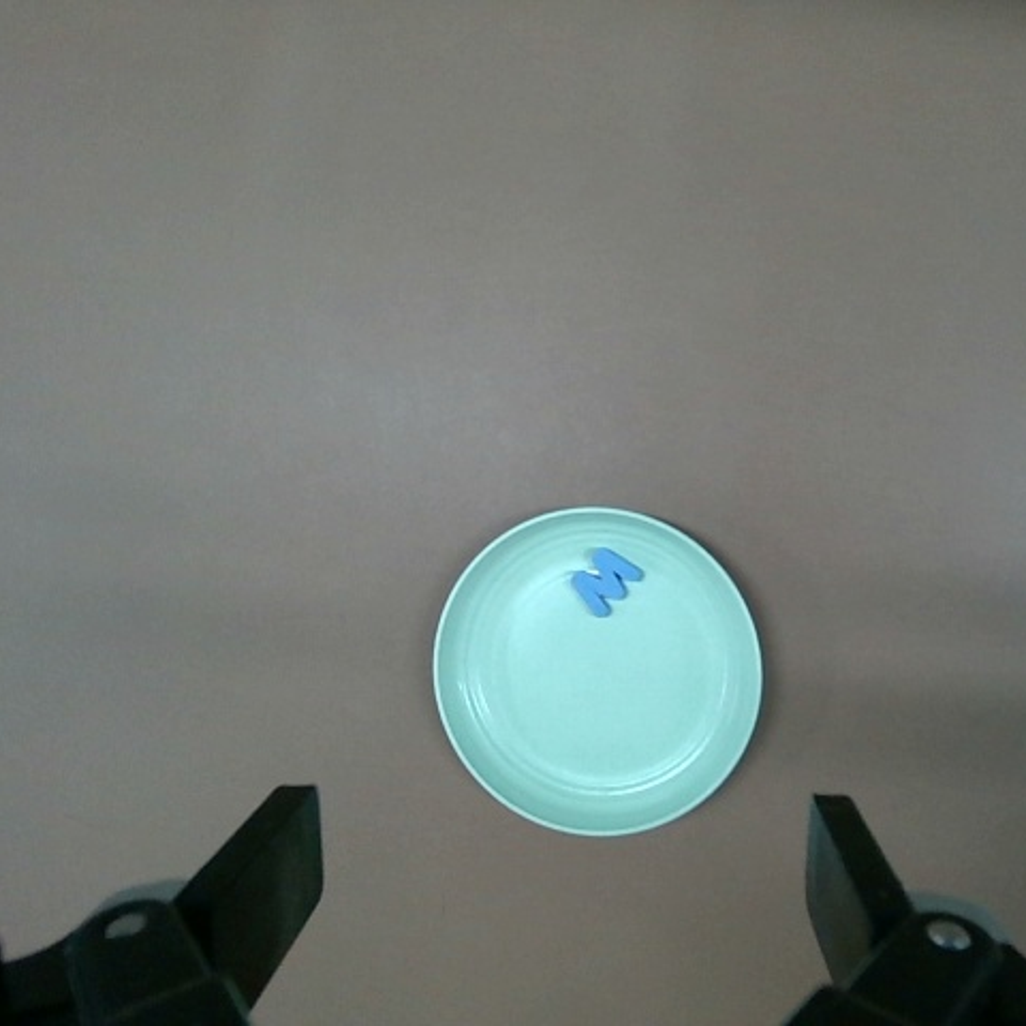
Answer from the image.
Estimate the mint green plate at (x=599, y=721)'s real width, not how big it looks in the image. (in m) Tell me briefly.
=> 0.198 m or so.
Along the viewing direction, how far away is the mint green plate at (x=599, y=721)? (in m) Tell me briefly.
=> Estimated at 0.517 m.
